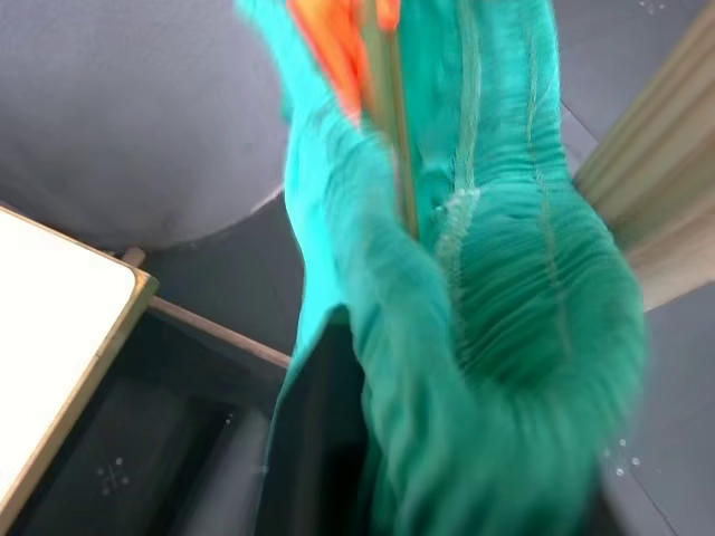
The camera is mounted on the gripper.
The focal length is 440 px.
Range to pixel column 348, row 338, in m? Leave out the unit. 0.068
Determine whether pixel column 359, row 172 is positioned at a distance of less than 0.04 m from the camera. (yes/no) no
